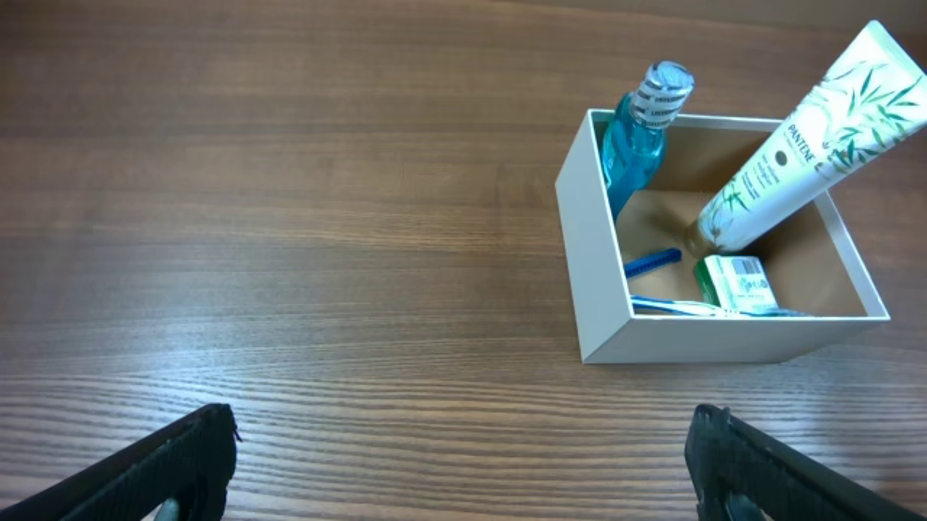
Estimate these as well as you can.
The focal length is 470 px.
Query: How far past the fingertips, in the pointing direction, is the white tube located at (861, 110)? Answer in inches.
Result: About 9.3 in.
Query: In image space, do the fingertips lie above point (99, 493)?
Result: Yes.
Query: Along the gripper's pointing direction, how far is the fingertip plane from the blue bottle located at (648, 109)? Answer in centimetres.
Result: About 25.4 cm.
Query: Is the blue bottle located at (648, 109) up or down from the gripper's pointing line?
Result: Up.
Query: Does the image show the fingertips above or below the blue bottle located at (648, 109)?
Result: Below.
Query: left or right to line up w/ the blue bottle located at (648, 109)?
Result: Right.
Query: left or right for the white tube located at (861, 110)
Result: Right.
